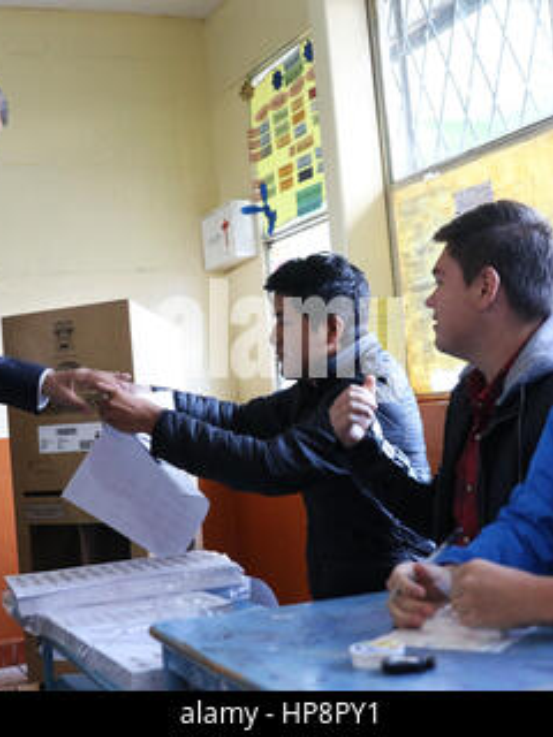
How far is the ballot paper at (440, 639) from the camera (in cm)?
101.4
